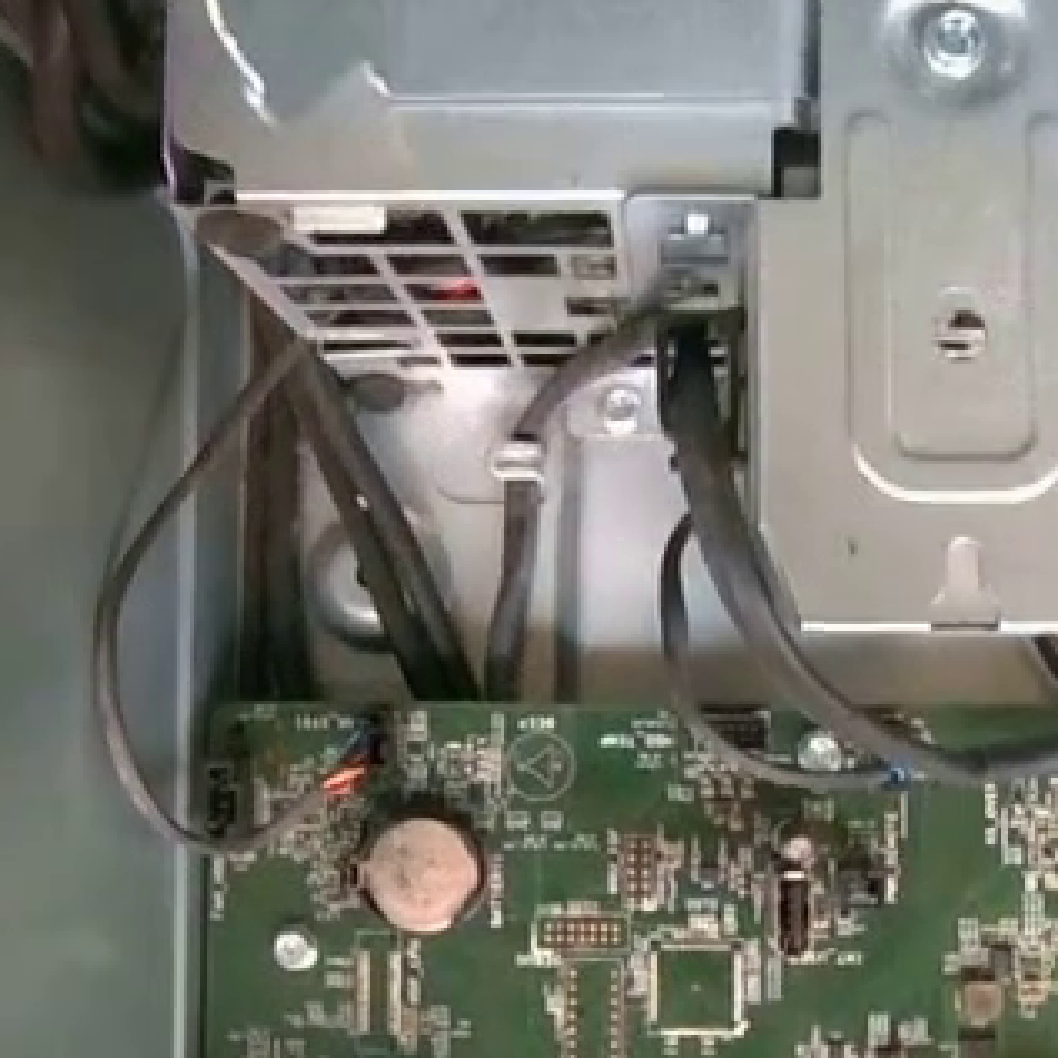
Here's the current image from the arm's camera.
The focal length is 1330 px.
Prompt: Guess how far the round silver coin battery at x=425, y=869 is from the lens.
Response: Approximately 23.3 centimeters.

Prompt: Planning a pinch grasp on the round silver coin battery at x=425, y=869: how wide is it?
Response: About 2.1 centimeters.

